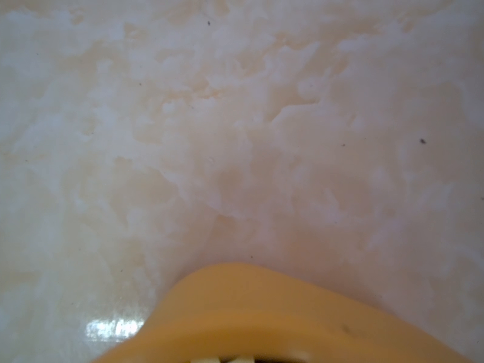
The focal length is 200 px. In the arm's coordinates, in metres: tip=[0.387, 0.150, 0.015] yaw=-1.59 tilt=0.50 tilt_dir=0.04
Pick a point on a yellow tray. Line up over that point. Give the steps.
Yellow tray: pixel (282, 328)
Spot straight below the gripper: (219, 291)
Error right in the image ≈ 0.021 m
Error up in the image ≈ 0.004 m
Image right, in the arm's axes = (cos(yaw), sin(yaw)) = (cos(-1.59), sin(-1.59)) = (-0.019, -1.000)
Image up, in the arm's axes = (-sin(yaw), cos(yaw)) = (1.000, -0.019)
Move = error right × image right + error up × image up = 0.021 × (-0.019, -1.000) + 0.004 × (1.000, -0.019) = (0.004, -0.021) m
Target = tip + move = (0.387, 0.150) + (0.004, -0.021) = (0.391, 0.129) m
Length of the move = √(0.004² + (-0.021)²) = 0.021 m
Lined up before moving (within 0.02 m)? 0.021 ≥ 0.02, so no
